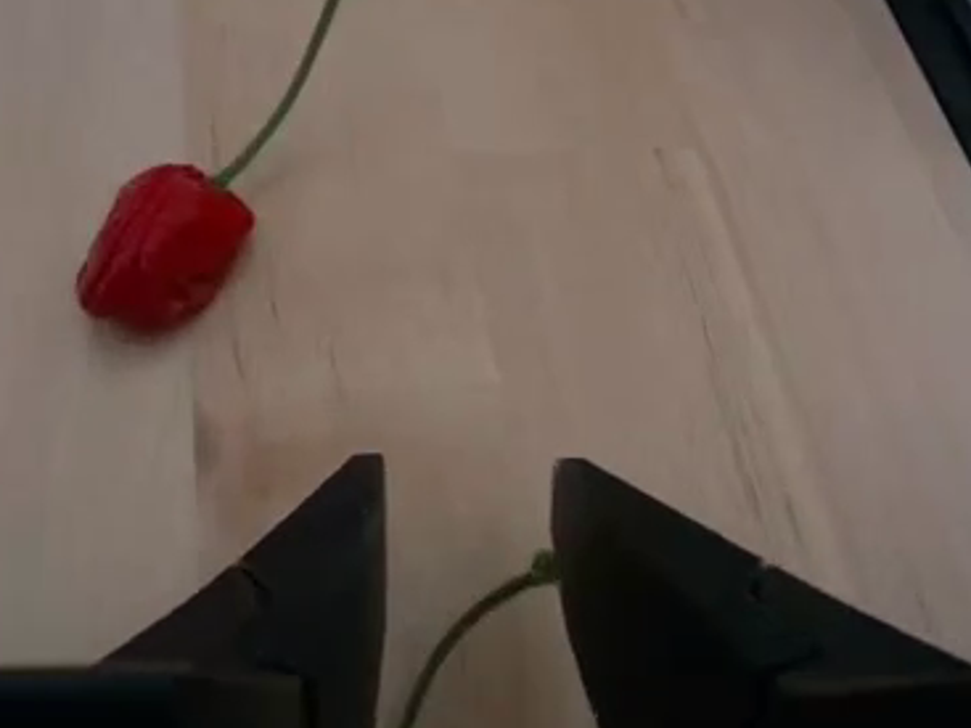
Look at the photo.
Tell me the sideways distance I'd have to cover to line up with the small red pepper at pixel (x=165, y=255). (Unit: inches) 1.7 to the left
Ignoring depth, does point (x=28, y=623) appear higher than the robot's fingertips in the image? no
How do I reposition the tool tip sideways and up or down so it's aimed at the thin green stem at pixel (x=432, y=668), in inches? 0.2 to the left, 0.9 down
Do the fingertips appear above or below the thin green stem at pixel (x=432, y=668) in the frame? above
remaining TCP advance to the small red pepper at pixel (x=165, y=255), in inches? 1.0
